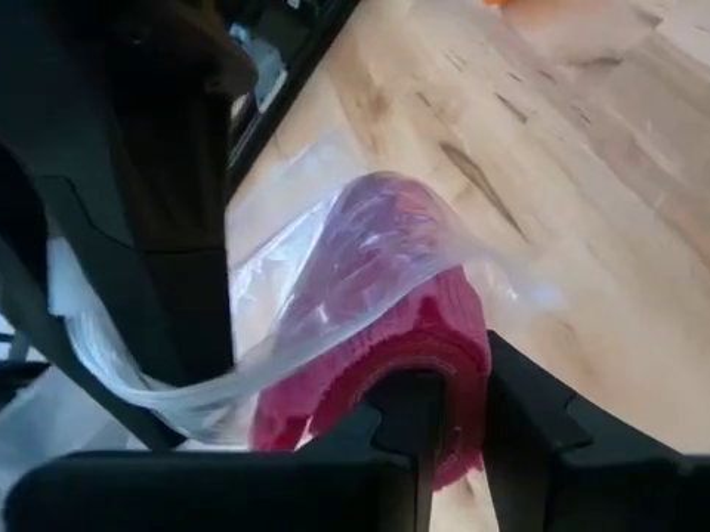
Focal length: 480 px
the roll at x=400, y=348 horizontal offset from tool tip: 13mm to the left.
sensor-to-roll at x=400, y=348 distance: 90mm.
tool-frame up/down offset to the roll at x=400, y=348: 11mm up.
